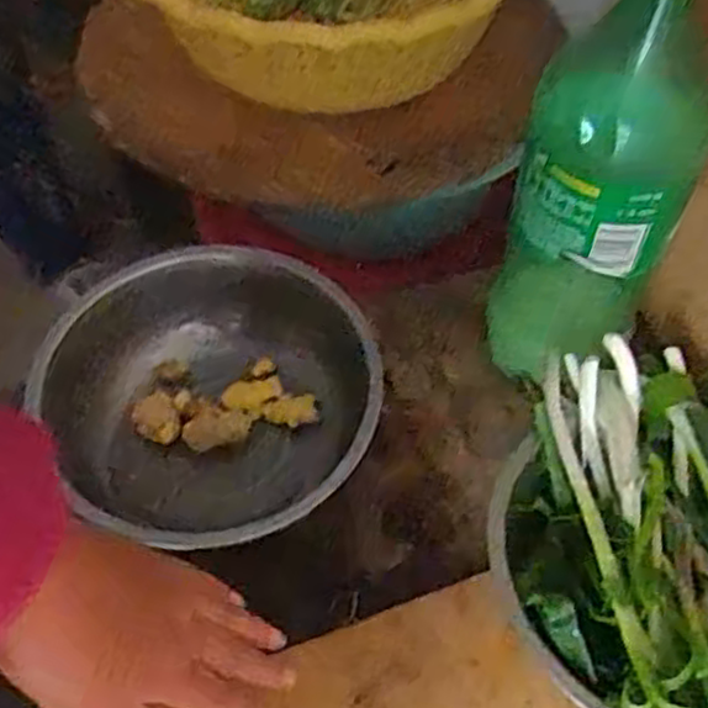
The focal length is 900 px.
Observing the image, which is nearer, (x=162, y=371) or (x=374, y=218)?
(x=162, y=371)

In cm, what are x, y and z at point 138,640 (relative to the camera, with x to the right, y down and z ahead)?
(-10.6, 14.2, 44.4)

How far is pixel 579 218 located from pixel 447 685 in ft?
0.933

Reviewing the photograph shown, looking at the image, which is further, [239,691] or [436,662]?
[436,662]

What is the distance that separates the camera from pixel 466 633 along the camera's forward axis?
21.24 inches

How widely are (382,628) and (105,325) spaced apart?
32.9cm

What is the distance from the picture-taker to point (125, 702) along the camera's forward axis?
17.25 inches

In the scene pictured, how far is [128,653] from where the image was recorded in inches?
17.34

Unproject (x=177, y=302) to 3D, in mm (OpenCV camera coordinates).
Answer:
(-134, -38, 691)

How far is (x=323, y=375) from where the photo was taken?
675mm

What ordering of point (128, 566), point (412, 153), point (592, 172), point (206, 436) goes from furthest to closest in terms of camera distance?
point (412, 153)
point (206, 436)
point (592, 172)
point (128, 566)

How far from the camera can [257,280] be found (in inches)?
26.25

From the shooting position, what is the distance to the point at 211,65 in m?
0.794

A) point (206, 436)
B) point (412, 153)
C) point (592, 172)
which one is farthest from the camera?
point (412, 153)

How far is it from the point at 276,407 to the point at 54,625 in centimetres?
26.9

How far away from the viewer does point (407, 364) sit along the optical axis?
0.687 m

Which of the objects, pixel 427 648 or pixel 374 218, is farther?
pixel 374 218

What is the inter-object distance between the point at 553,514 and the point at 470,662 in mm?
103

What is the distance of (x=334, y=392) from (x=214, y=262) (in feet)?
0.429

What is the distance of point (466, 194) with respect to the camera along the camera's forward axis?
76.5 cm

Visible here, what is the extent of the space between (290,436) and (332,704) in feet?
0.682

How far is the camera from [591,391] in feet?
1.803

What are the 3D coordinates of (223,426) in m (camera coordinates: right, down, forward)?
(-0.096, 0.053, 0.666)
